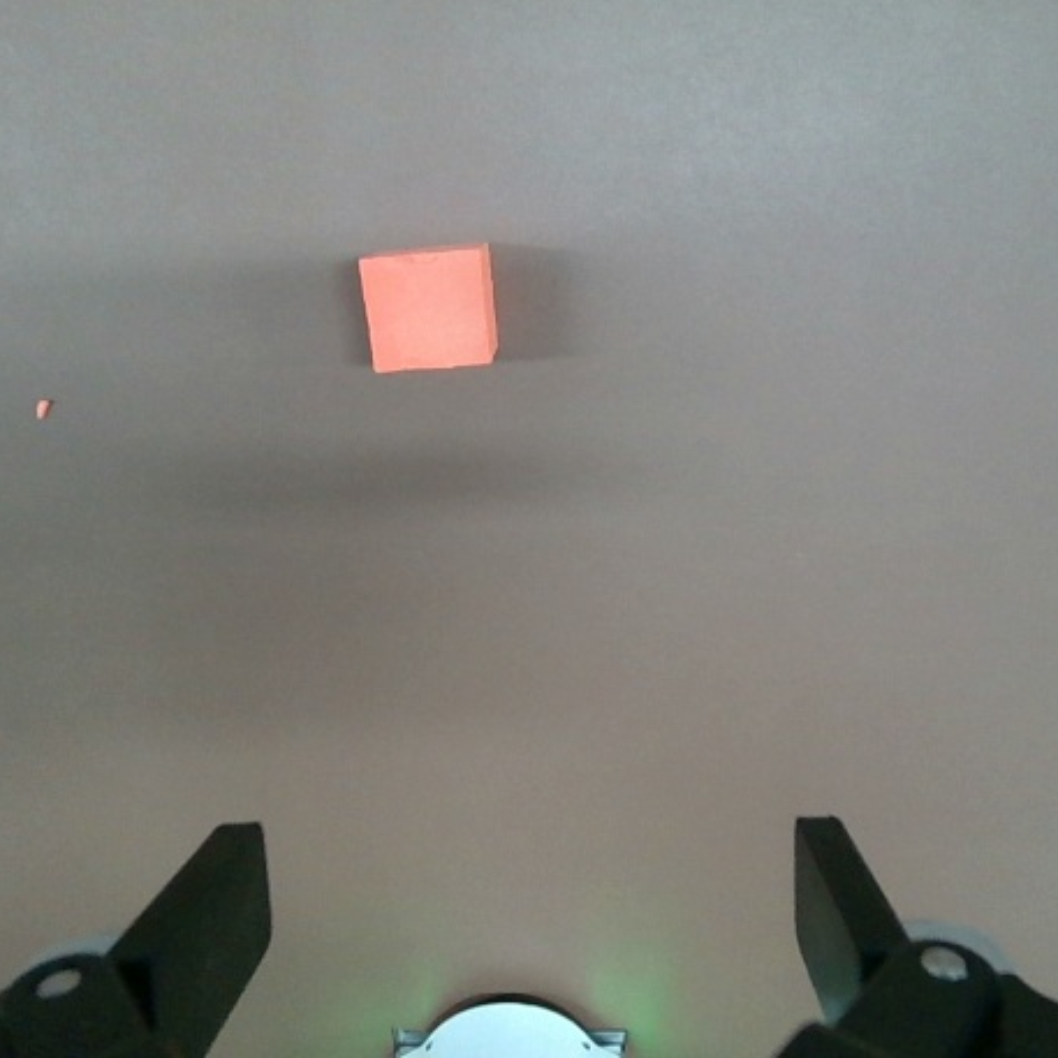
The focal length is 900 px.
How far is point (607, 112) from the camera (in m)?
0.49
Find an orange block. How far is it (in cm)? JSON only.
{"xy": [429, 295], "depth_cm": 45.9}
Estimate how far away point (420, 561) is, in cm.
58.0
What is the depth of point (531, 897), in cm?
67.9
